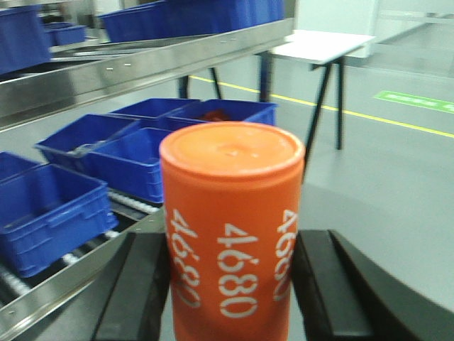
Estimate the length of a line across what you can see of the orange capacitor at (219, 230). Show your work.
Physical span ≈ 3.9 cm
Endpoints: (166, 230), (297, 230)
Apparent span = 297 − 166 = 131 px
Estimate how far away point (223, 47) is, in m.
1.063
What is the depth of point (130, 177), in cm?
123.1
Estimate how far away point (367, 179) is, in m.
2.139
